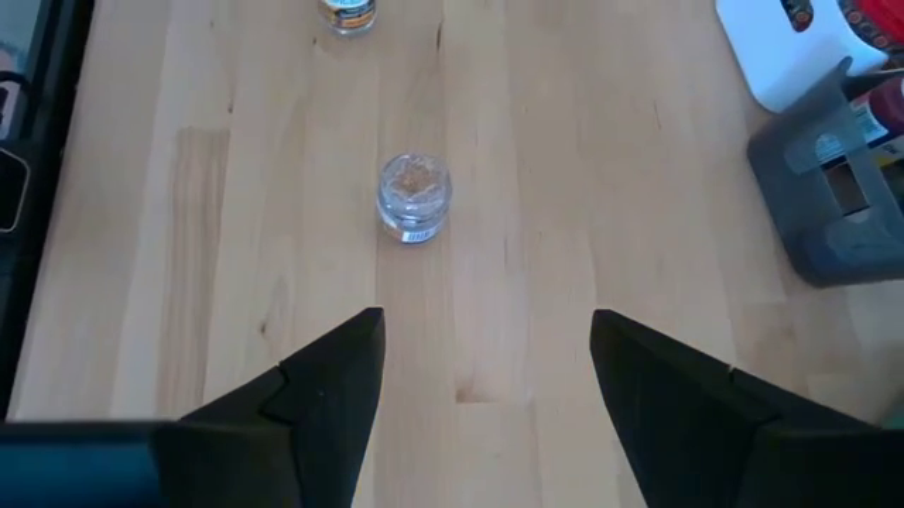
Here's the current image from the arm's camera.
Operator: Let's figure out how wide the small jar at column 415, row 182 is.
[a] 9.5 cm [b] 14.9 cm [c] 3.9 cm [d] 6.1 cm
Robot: c
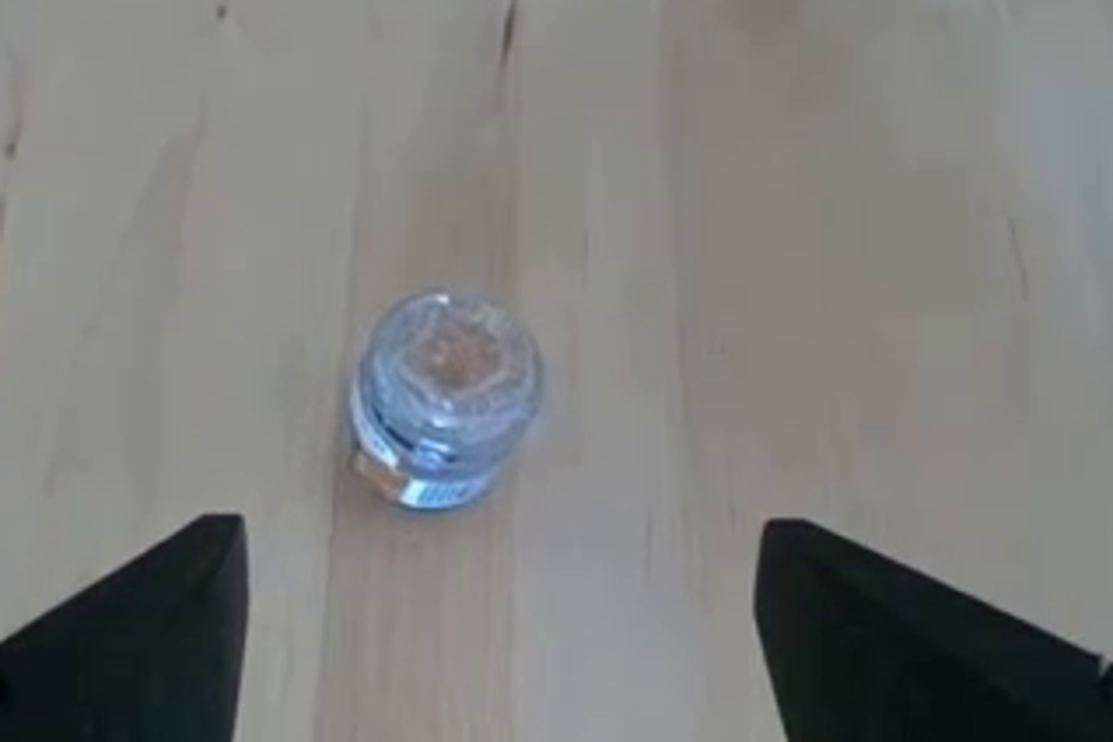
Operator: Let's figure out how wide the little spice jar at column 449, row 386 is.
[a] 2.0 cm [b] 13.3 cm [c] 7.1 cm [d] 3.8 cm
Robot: d
